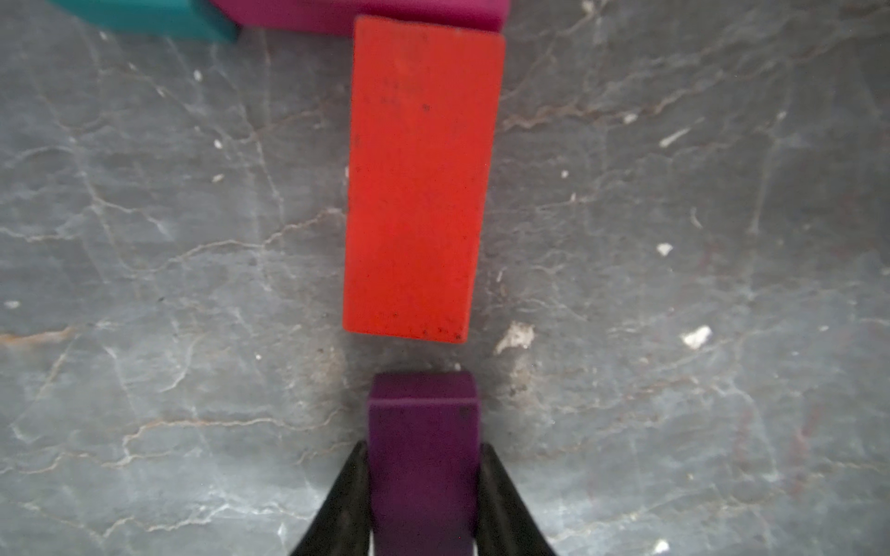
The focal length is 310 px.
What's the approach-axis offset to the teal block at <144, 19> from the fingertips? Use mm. Something like 18 mm.
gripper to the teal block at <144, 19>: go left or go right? The answer is left.
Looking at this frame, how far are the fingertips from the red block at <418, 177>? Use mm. I estimate 77 mm.
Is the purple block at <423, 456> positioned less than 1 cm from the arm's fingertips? No.
